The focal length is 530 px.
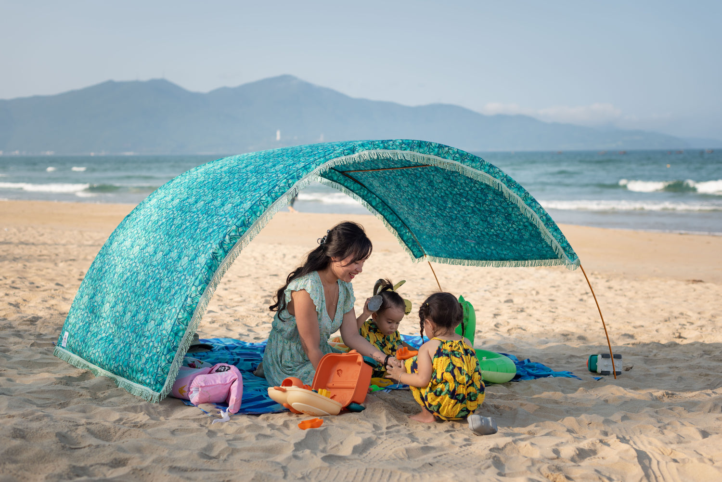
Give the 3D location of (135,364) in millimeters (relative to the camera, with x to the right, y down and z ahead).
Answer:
(-1411, 769, 3330)

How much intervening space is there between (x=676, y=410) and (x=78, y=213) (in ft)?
59.2

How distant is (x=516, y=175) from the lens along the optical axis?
128 ft

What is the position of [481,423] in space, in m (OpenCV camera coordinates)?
(0.67, 1.02, 2.97)

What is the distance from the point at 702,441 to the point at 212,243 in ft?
9.93

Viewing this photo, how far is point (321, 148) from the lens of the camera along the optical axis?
3625 millimetres

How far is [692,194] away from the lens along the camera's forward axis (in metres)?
25.2

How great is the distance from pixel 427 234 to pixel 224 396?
2.85 m

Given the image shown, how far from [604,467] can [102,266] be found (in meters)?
3.61

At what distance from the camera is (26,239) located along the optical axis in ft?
35.8

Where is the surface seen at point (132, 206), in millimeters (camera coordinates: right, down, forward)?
(-9121, -1384, 21297)

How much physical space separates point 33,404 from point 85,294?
116 centimetres

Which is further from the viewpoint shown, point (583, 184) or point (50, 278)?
point (583, 184)

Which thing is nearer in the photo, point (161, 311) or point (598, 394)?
point (161, 311)

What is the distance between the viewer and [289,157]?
3658 mm

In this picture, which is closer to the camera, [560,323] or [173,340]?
[173,340]

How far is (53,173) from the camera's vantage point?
4544 centimetres

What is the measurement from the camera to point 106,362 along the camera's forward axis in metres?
3.61

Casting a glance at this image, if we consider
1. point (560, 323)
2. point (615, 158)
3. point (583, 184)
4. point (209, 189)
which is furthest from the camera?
point (615, 158)

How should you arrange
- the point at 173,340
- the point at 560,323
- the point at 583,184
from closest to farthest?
the point at 173,340 < the point at 560,323 < the point at 583,184

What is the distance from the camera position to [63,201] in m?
24.3

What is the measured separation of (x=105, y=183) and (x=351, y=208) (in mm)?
20102

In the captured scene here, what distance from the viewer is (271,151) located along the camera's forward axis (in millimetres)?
4094
